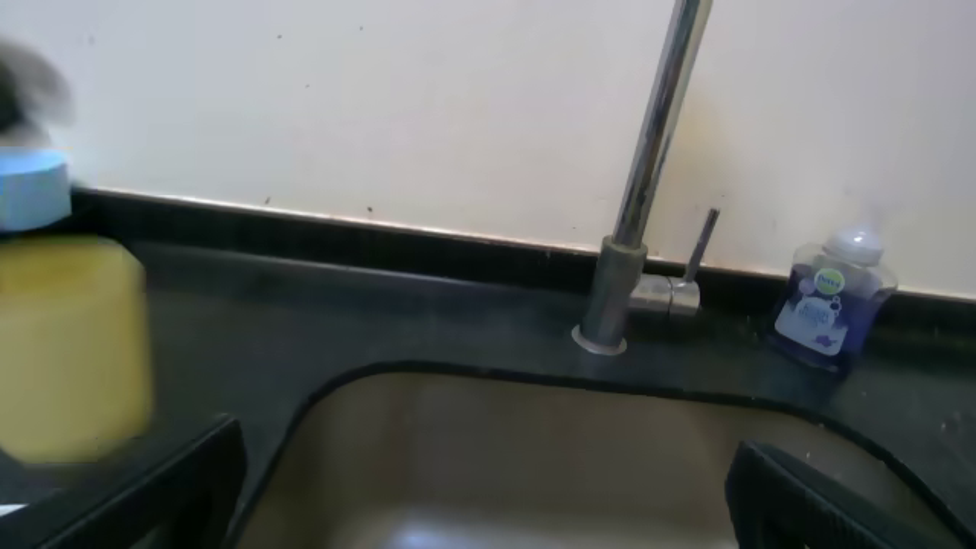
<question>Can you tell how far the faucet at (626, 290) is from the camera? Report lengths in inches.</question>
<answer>About 16.2 inches.</answer>
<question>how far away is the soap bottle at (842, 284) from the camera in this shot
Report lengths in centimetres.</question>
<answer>The camera is 42.9 centimetres from the soap bottle at (842, 284).</answer>
